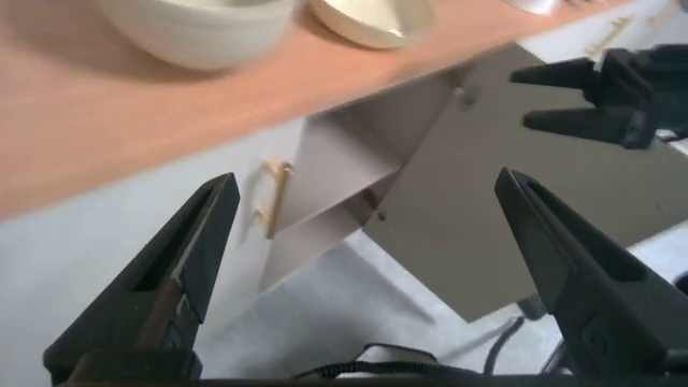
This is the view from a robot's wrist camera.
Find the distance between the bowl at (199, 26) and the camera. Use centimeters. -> About 20.9 centimeters
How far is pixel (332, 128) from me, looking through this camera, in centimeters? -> About 81.2 centimeters
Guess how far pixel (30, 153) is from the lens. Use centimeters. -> About 20.8 centimeters
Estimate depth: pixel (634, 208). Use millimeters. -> About 562 millimeters
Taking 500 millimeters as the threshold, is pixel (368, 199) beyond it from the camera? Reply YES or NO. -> YES
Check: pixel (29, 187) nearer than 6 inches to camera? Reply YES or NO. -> NO
